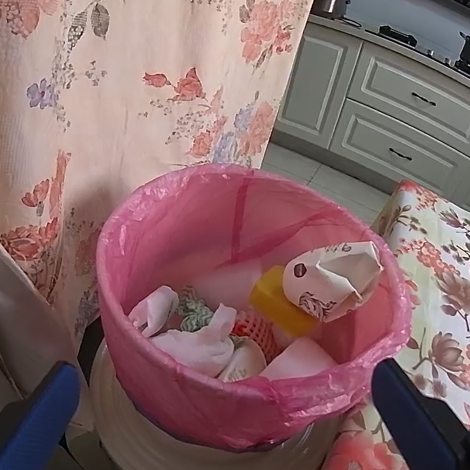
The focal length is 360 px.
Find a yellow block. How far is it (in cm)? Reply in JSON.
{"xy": [277, 304], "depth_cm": 31.3}
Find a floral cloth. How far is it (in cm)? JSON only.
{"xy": [89, 59], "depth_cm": 24.5}
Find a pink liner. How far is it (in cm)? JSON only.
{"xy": [228, 405], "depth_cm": 18.6}
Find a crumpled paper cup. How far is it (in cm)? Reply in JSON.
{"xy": [329, 275], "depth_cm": 27.3}
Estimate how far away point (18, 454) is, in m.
0.069
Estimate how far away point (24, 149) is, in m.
0.192
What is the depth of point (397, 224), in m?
0.473
